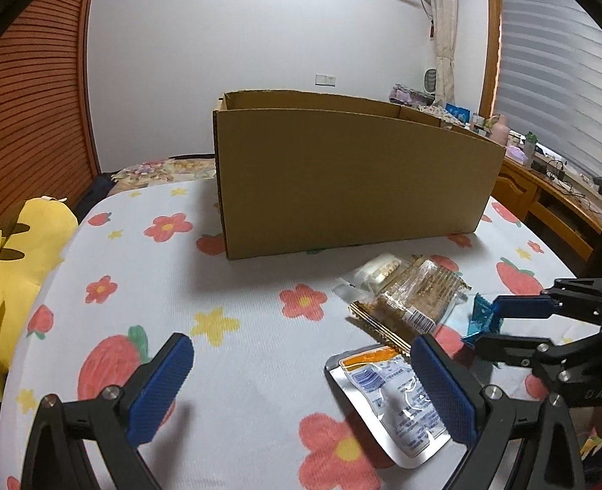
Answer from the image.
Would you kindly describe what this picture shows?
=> A cardboard box and a few small packets sit on a table covered with a strawberry and flower print, with black and blue gripper jaws in the foreground and a wooden desk by a window behind.
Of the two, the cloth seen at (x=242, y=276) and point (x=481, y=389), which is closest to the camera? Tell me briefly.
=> It looks like point (x=481, y=389) is nearer.
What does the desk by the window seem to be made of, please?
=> Brown wood.
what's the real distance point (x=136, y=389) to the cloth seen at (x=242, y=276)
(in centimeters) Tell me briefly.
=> Around 14.3cm, point to point.
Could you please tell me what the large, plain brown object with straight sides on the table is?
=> It is a cardboard box.
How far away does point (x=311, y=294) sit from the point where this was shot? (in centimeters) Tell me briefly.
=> Around 19.3cm.
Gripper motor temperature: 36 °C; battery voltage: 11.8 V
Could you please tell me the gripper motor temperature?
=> The gripper motor temperature is 36 °C.
